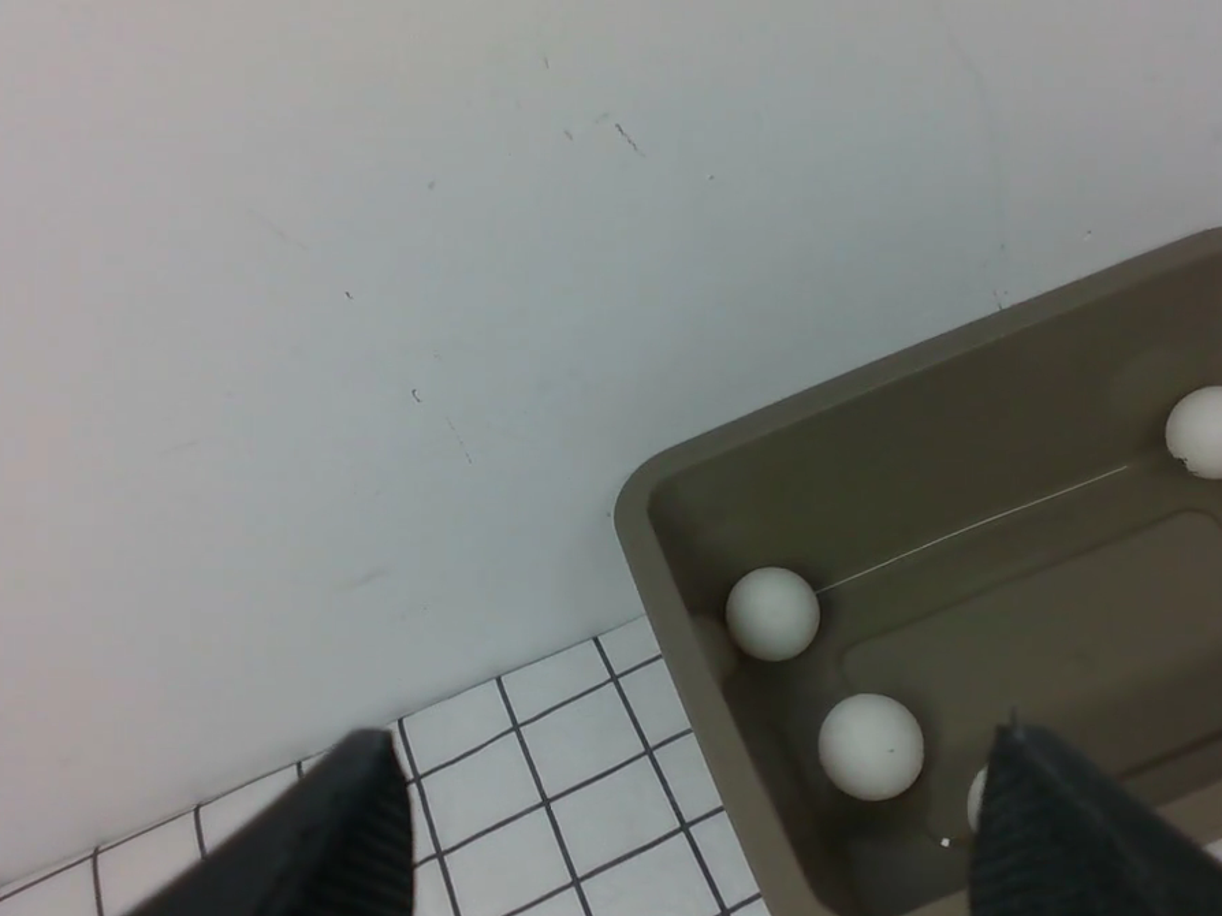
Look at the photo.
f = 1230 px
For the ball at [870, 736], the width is 4 cm.
